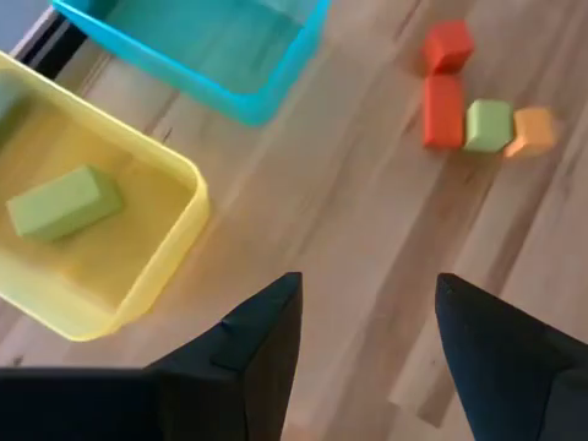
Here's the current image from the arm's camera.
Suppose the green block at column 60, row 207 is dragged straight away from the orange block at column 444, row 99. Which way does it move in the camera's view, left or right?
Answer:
left
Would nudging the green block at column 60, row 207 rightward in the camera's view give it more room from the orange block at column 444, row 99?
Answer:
no
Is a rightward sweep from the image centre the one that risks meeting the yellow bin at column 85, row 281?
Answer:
no
